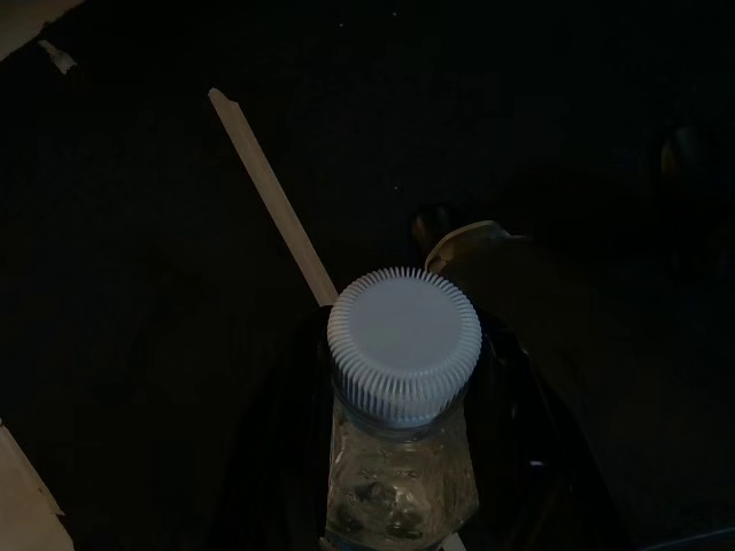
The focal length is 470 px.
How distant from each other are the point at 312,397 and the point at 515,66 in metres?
0.566

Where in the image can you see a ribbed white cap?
(404, 342)

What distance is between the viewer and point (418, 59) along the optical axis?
0.548 meters

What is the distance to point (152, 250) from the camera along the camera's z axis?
0.609 meters

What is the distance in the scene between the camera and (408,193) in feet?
1.871

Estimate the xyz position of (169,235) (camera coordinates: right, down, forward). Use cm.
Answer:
(-26.4, -5.0, 60.2)

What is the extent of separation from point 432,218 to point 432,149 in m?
0.083

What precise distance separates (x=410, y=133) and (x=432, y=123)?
0.029 meters

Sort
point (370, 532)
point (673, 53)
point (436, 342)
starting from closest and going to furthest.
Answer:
point (436, 342) → point (370, 532) → point (673, 53)

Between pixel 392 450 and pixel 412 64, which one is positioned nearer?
pixel 392 450

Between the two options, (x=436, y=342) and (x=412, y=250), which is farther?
(x=412, y=250)

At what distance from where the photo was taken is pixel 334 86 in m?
0.554

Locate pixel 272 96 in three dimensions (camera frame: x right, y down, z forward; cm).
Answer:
(-12.0, -21.3, 55.8)

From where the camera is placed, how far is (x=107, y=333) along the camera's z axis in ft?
2.089

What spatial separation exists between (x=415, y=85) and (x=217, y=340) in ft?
1.348

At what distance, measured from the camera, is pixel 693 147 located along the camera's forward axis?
535 mm

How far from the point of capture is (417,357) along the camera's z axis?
7.7 centimetres

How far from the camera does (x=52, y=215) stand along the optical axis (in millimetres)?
612
